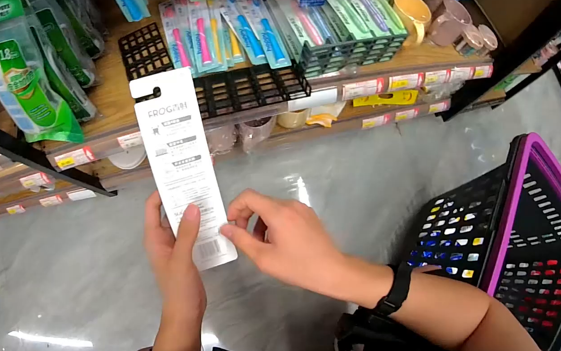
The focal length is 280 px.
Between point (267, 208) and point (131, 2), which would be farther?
point (131, 2)

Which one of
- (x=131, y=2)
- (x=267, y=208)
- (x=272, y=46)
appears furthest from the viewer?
(x=272, y=46)

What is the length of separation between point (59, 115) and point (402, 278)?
0.521 meters

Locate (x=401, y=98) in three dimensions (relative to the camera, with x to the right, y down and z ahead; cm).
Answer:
(38.1, -23.2, 78.0)

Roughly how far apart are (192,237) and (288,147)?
60.5cm

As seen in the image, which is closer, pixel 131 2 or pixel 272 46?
pixel 131 2

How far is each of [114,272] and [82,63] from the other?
25.40 inches

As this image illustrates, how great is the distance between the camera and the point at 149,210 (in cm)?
27.6

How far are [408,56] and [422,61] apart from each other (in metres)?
0.039

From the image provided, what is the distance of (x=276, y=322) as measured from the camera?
735 millimetres

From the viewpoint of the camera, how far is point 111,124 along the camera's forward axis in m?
0.417

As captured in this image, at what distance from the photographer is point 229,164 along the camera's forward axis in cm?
82.3

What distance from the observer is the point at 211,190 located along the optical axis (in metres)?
0.297

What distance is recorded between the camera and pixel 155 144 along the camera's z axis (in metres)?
0.258

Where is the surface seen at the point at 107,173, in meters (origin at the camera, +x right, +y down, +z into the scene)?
(-0.478, 0.001, 0.659)

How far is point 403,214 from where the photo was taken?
0.854 metres

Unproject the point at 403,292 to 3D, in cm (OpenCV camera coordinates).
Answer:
(13.7, 13.0, 26.5)

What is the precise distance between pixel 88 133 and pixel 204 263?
0.329m

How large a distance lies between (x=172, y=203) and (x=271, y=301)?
0.567 meters

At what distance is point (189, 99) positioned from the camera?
0.264 metres

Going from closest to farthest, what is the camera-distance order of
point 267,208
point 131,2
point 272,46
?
point 267,208, point 131,2, point 272,46

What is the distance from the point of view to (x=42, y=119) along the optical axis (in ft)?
1.004
